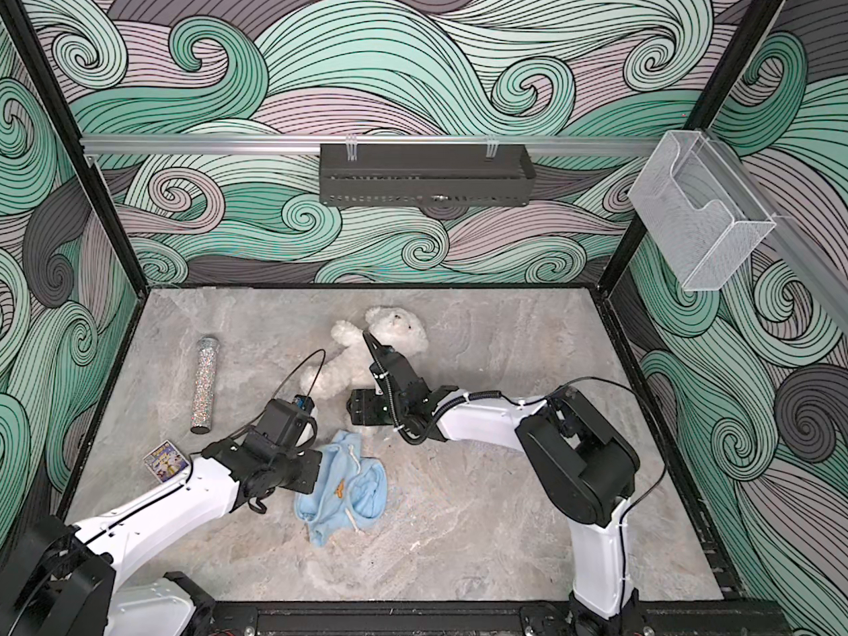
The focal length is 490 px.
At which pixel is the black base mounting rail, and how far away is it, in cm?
(745, 632), 74.9 cm
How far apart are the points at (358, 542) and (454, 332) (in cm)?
52.5
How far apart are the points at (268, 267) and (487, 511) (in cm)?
75.1
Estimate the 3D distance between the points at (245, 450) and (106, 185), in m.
0.741
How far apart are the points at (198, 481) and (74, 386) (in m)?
0.588
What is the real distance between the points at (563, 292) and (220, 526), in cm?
95.5
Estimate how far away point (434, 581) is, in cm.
80.3
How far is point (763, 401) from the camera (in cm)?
81.0
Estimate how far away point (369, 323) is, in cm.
109.1
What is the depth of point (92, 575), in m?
0.411
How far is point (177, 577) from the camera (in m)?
0.668
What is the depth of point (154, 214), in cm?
112.1
